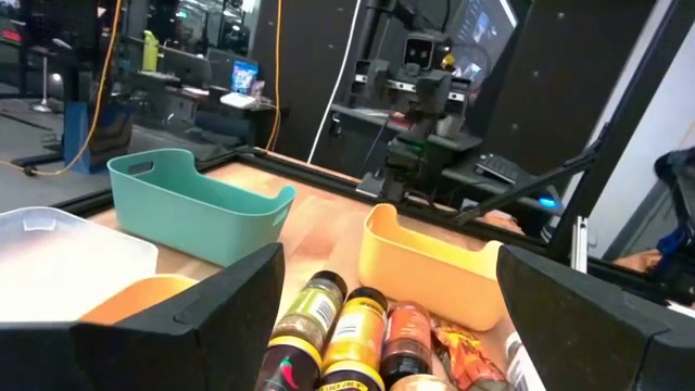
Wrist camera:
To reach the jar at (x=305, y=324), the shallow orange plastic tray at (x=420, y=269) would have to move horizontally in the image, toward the left.
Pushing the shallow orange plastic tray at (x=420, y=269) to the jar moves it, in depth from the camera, closer
